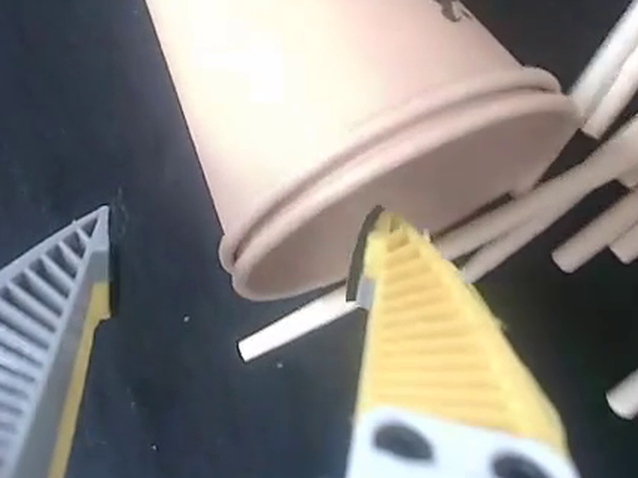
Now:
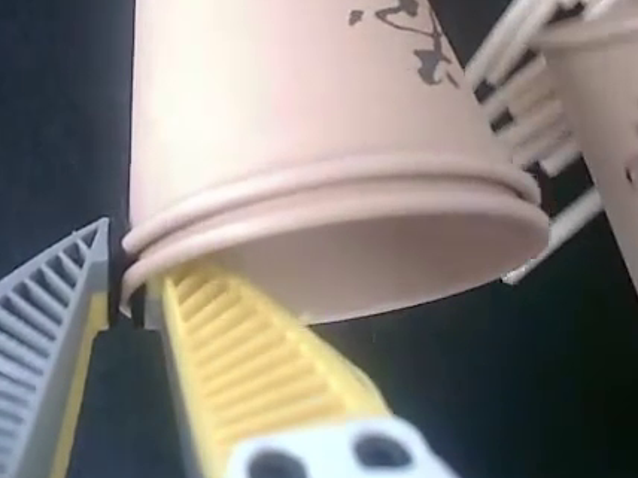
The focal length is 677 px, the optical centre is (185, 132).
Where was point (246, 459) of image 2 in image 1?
on the gripper
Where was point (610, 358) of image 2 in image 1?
out of view
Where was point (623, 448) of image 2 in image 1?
out of view
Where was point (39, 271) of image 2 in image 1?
on the gripper
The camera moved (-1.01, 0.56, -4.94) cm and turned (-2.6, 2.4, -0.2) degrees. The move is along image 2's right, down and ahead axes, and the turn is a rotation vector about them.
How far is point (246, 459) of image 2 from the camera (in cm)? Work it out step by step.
Match in image 1: it moves with the camera, so can't triangulate
Estimated depth: about 7.6 cm
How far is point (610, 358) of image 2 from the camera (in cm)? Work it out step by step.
Match in image 1: out of view, so can't triangulate
Estimated depth: about 19.2 cm
